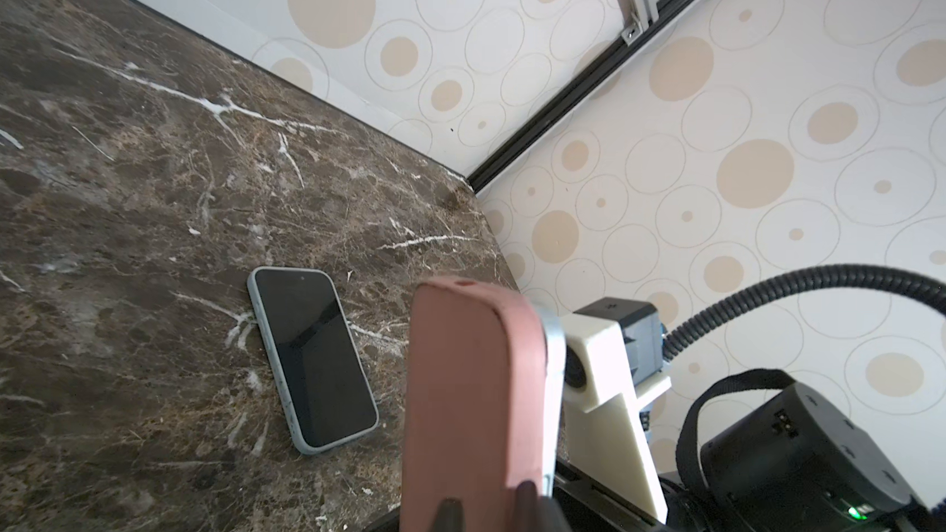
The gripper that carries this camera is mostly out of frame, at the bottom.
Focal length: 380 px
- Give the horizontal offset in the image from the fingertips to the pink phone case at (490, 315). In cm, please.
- left by 0.1 centimeters
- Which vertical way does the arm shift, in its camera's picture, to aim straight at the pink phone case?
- up
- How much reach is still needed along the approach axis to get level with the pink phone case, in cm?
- 1.3 centimeters
